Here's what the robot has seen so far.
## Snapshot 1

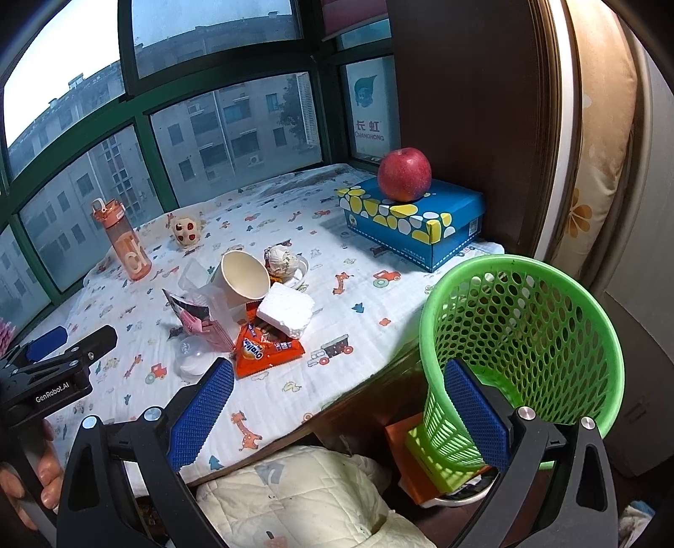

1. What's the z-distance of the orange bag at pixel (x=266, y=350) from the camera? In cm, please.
28.7 cm
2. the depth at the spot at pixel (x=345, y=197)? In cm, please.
45.6 cm
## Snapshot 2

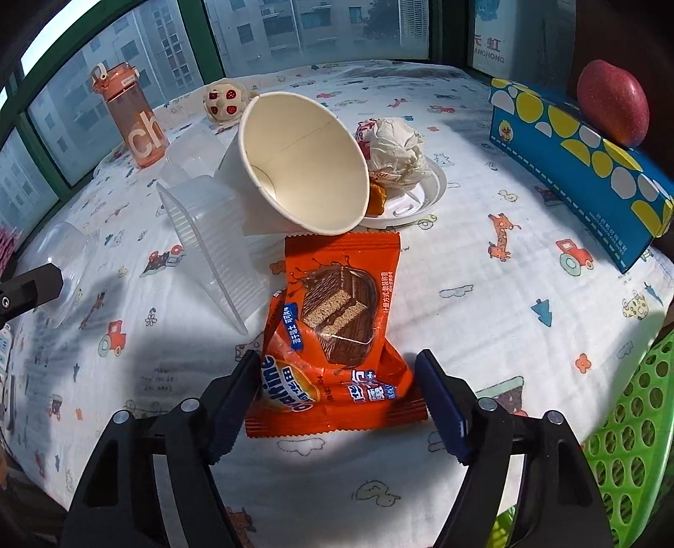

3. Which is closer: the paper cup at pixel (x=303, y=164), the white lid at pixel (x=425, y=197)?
the paper cup
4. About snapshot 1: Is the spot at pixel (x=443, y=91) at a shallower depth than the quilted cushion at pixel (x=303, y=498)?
no
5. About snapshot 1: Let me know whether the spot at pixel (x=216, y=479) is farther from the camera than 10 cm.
yes
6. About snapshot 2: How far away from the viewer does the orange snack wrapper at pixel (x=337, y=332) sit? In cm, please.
11.1 cm
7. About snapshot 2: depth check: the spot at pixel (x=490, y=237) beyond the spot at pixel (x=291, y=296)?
yes
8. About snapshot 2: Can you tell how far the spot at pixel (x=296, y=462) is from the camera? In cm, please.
10.1 cm
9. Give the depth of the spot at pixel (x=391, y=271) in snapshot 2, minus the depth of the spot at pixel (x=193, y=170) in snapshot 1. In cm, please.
-56.0 cm
